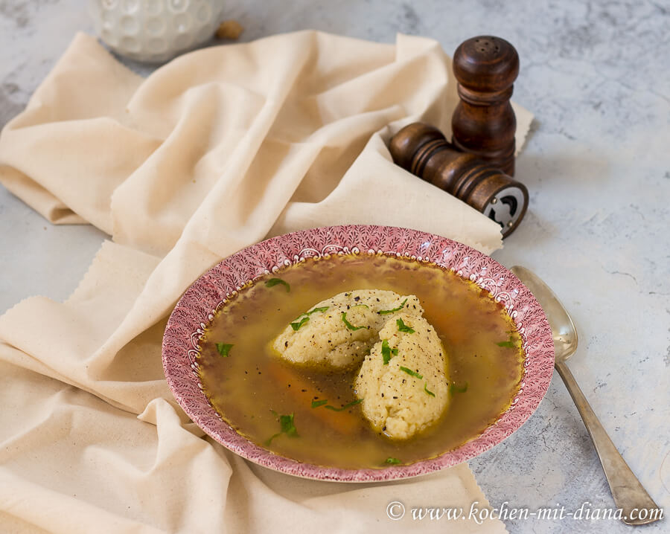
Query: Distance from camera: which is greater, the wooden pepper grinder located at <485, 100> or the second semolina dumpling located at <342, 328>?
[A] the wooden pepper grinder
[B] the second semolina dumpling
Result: [A]
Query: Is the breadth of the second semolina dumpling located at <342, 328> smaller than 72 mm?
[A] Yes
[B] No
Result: [A]
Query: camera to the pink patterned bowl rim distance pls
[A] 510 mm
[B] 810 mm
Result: [B]
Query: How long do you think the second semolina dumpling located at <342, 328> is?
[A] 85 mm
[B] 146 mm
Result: [A]
